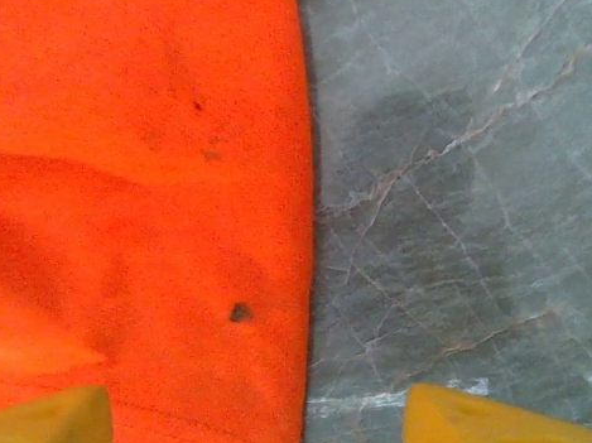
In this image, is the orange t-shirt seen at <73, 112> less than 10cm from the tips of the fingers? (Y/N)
Y.

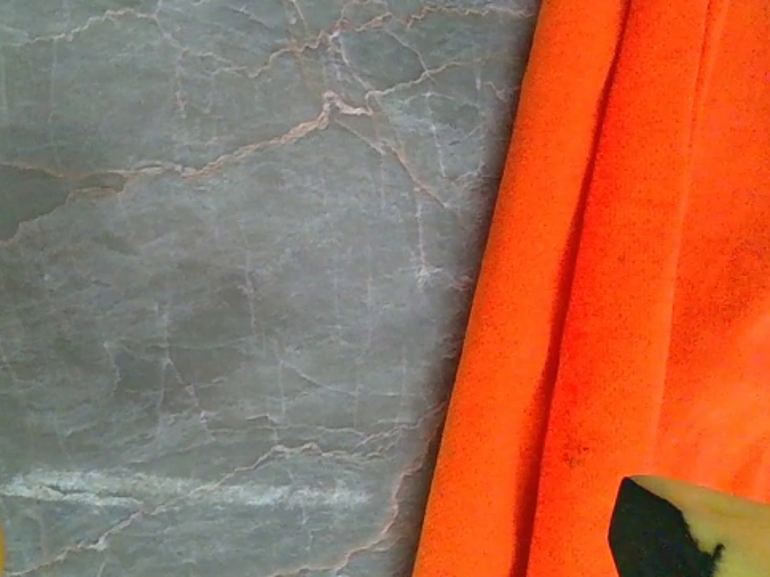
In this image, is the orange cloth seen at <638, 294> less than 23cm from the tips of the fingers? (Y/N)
Y.

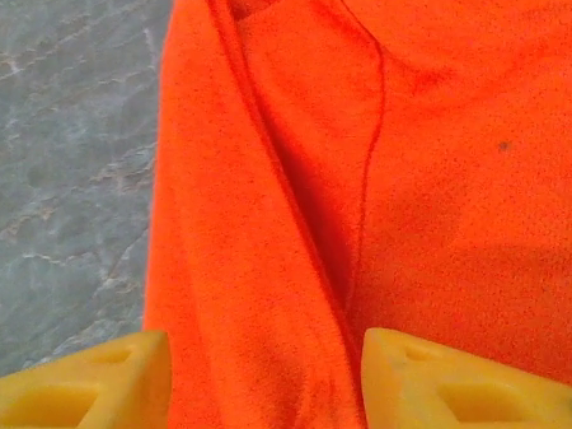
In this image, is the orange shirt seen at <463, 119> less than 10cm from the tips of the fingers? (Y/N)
Y.

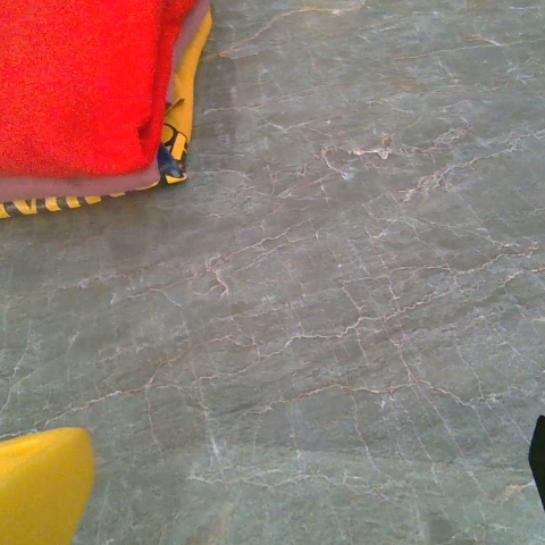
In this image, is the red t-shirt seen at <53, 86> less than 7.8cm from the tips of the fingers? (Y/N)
N.

